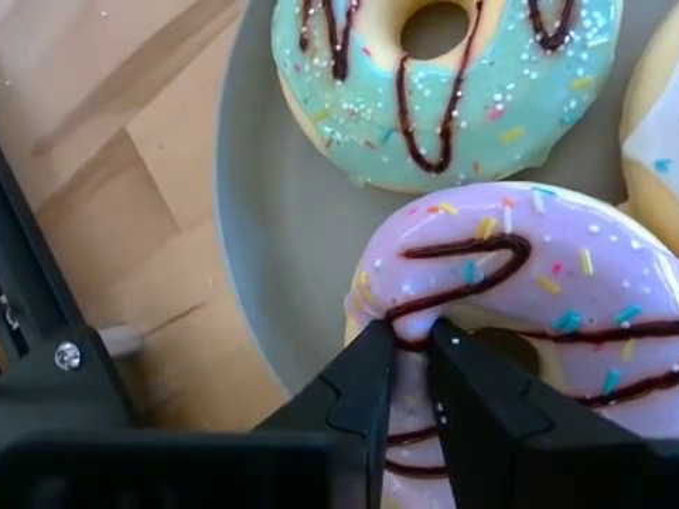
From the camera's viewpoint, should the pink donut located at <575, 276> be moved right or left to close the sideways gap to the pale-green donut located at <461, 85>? left
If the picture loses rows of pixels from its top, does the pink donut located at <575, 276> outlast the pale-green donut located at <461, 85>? yes
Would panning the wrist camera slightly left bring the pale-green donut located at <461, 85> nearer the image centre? no
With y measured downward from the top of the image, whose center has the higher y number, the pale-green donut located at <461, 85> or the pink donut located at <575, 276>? the pink donut
